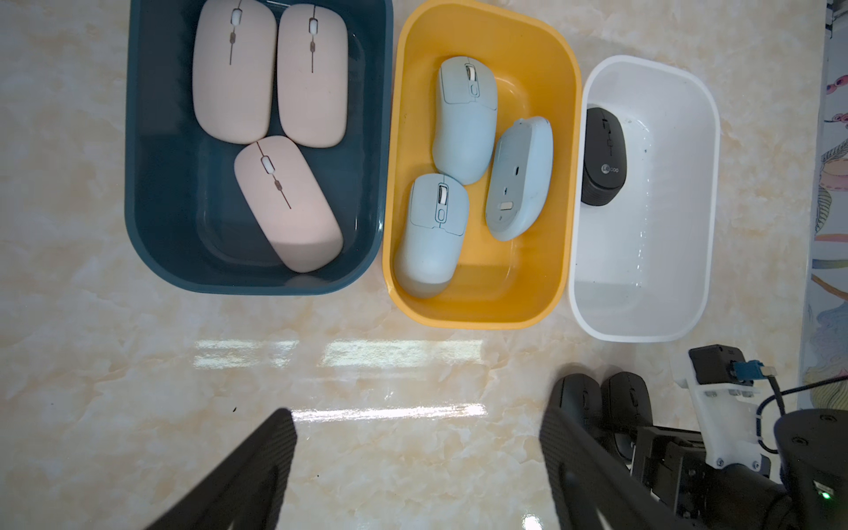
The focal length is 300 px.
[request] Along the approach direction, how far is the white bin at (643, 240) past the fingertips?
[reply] 26.3 cm
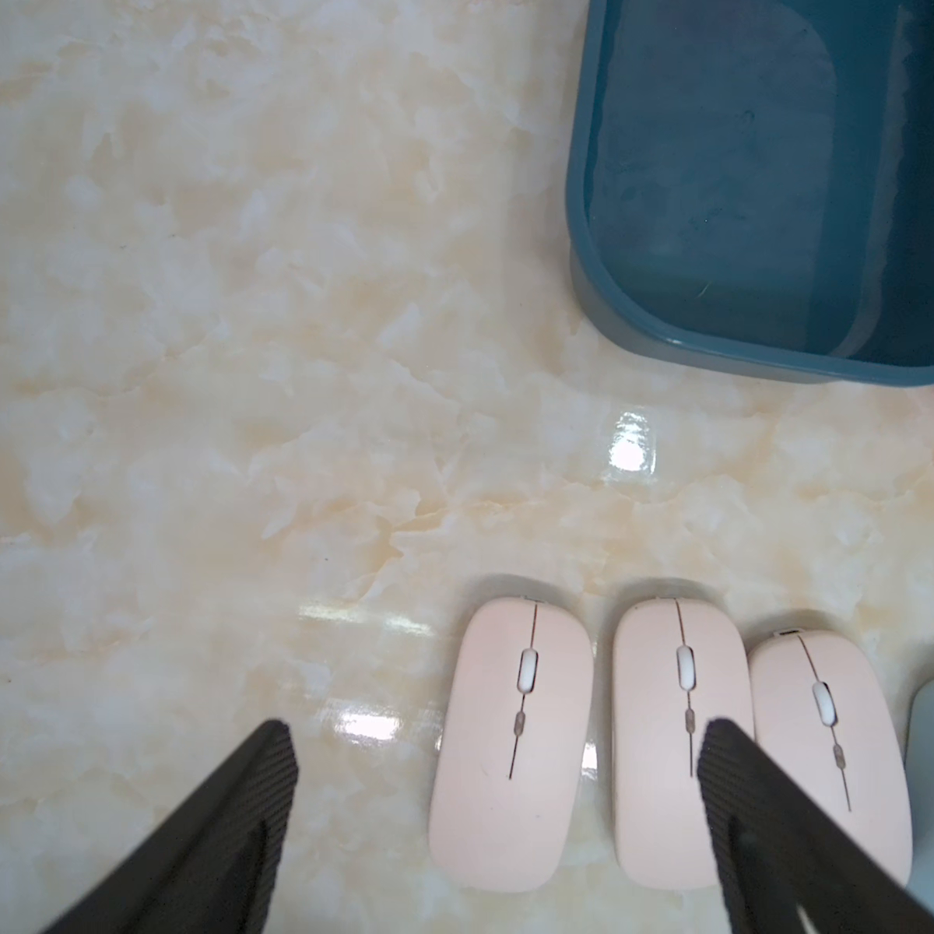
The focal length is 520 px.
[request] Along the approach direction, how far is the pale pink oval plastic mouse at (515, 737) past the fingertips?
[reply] 7.4 cm
